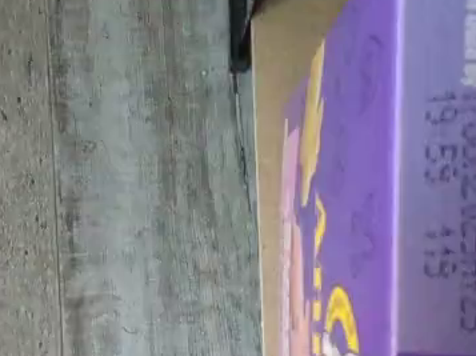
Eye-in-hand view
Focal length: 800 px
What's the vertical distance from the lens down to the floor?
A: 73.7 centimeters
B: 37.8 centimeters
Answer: B
